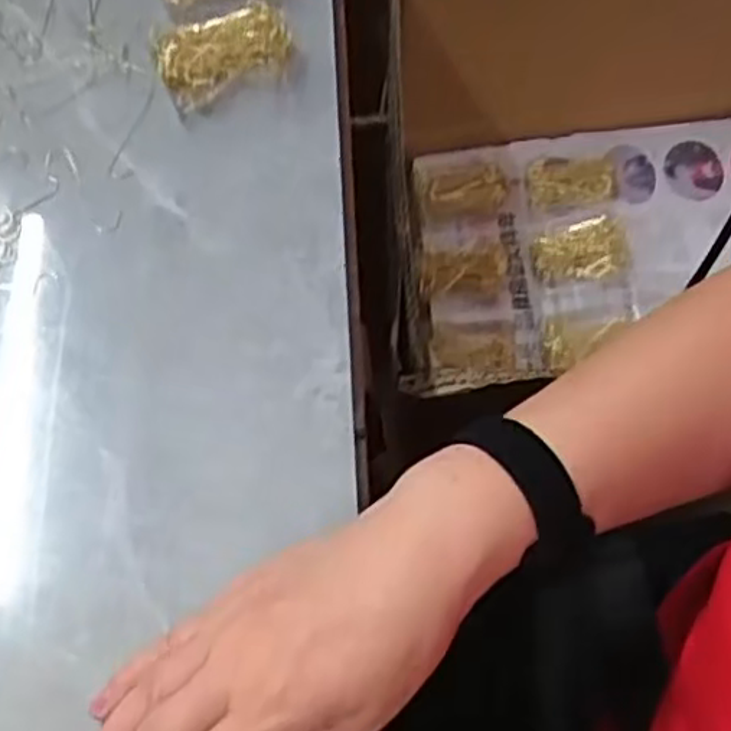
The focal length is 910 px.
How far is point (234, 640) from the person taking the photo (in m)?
0.319

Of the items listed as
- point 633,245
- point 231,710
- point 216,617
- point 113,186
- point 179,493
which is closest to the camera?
point 231,710

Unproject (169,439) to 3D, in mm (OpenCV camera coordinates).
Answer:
(-87, 33, 405)

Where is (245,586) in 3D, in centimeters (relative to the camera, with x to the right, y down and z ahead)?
(-4.6, 8.4, 34.3)

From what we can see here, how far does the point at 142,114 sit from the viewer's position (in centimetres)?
49.0

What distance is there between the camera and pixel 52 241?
0.457m

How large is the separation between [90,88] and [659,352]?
34.2 cm

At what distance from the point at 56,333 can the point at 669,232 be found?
0.519 metres

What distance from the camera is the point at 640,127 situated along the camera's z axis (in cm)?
79.7

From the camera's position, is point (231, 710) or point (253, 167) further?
point (253, 167)

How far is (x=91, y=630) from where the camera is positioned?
1.199ft

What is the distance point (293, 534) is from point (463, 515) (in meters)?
0.084

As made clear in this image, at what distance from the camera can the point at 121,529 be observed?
38.5cm

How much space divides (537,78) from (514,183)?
85 mm

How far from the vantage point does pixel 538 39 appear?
71.1cm

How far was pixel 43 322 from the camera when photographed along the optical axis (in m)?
0.435

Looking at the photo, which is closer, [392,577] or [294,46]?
[392,577]

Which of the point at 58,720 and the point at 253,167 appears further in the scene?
the point at 253,167

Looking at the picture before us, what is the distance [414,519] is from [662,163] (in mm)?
570

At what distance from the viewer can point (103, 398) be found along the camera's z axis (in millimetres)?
414

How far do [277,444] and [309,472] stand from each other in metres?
0.020

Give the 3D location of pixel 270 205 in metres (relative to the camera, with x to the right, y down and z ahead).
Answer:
(-0.048, -0.080, 0.465)

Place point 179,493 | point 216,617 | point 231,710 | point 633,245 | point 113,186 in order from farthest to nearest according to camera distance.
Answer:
point 633,245 → point 113,186 → point 179,493 → point 216,617 → point 231,710
